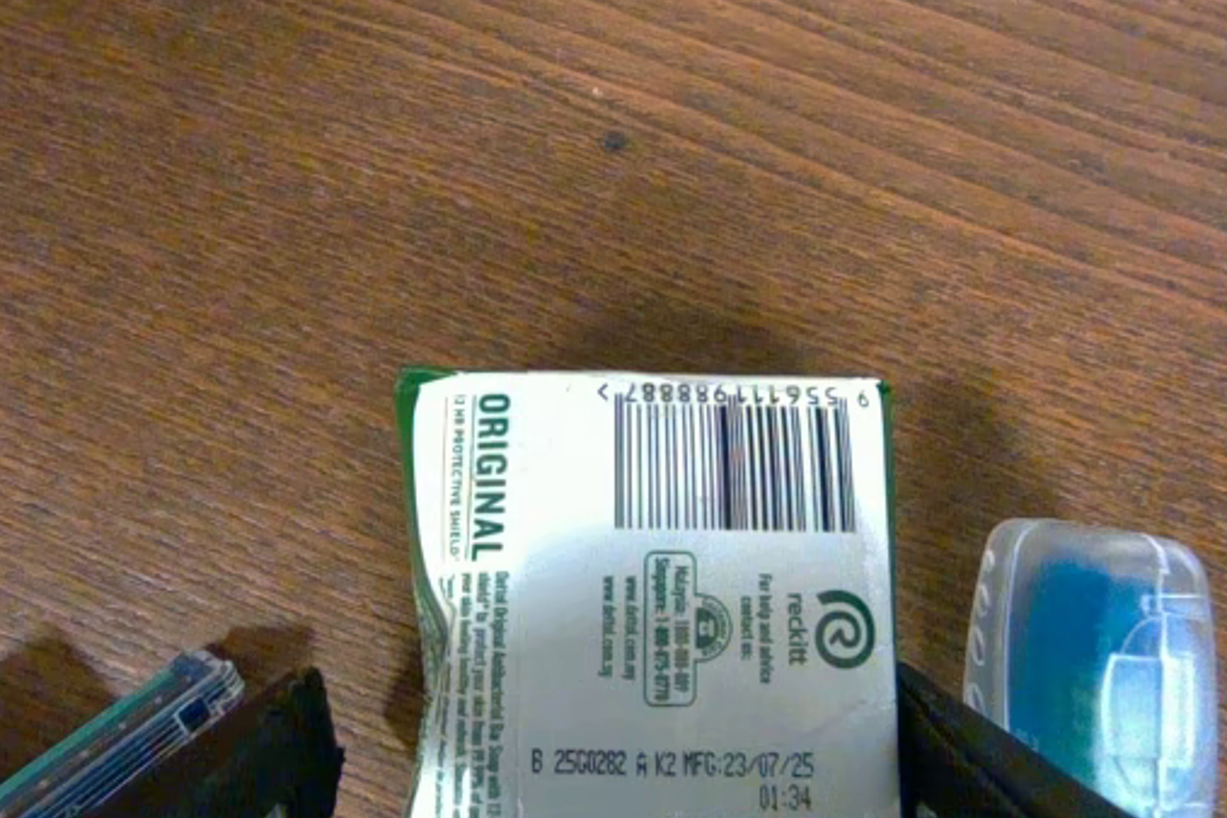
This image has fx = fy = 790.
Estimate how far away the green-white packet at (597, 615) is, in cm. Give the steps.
Real size ≈ 5.1 cm
Edge pixels: (419, 617), (891, 613)
Size in pixels = √((891 - 419)² + (617 - 613)²) = 472 px
Depth = focal length × real size / size in pixels = 790 × 5.1 / 472 = 8.5 cm
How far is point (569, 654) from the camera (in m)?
0.082
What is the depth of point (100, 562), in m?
0.115
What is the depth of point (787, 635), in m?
0.083
